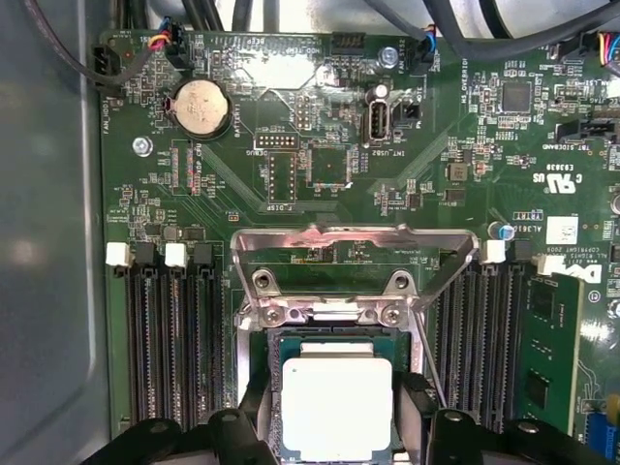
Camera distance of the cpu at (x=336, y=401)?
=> 14.8cm
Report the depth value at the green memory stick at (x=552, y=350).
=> 13.8cm
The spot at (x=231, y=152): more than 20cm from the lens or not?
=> no
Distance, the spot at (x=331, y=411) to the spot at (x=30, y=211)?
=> 12.5cm
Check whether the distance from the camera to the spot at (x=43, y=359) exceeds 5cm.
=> yes
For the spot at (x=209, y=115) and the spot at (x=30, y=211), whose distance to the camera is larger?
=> the spot at (x=209, y=115)
